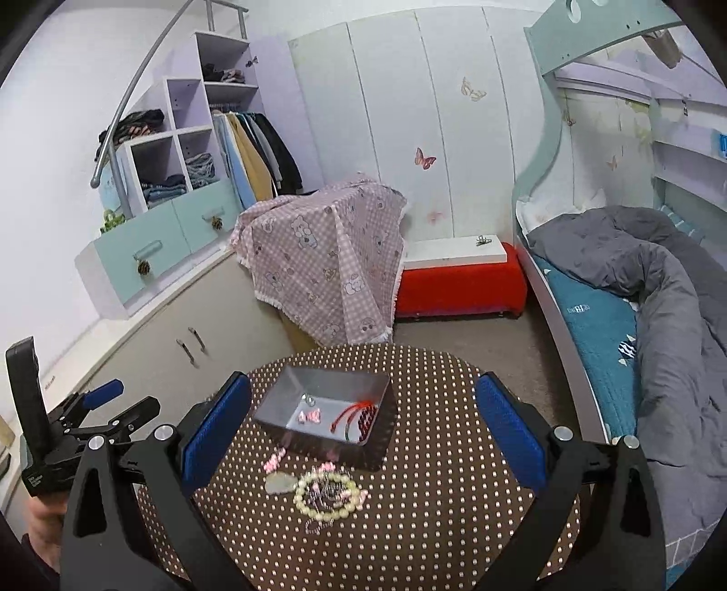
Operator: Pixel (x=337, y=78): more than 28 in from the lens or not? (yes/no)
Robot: yes
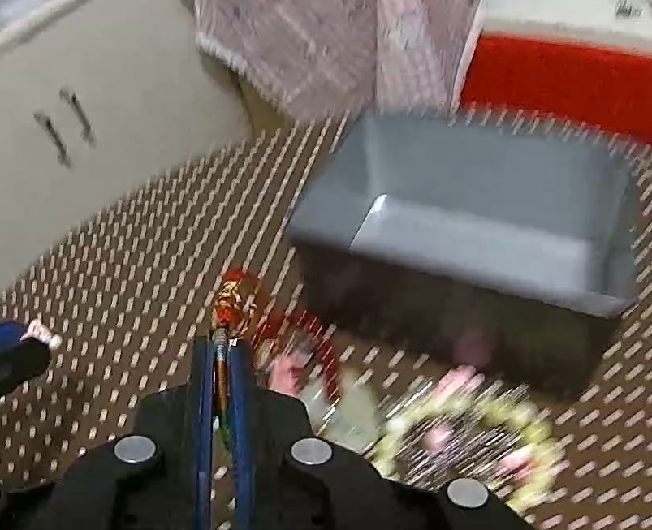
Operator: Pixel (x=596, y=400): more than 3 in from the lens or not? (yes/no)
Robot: yes
